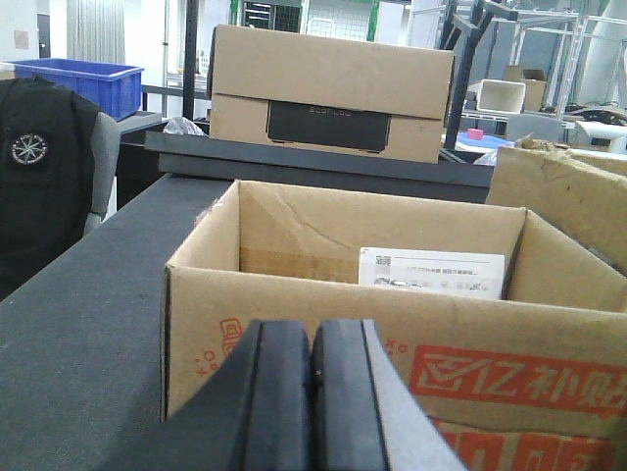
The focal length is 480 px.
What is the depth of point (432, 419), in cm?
24.0
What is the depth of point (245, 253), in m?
0.40
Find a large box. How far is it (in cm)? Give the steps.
Position in the image: (284, 88)
Edges: (209, 80), (445, 108)
Span in the image = √((445 - 209)² + (108 - 80)²) = 238 px
Physical span ≈ 48.6 cm
Distance = focal length × physical span / span in the image = 480 × 48.6 / 238 = 98.0 cm
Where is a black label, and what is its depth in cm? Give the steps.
Position in the image: (292, 122)
Edges: (268, 120), (387, 133)
Span in the image = √((387 - 268)² + (133 - 120)²) = 120 px
Physical span ≈ 24.9 cm
Distance = focal length × physical span / span in the image = 480 × 24.9 / 120 = 99.6 cm
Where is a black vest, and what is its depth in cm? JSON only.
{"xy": [46, 122], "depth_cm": 107.9}
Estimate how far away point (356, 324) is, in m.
0.10
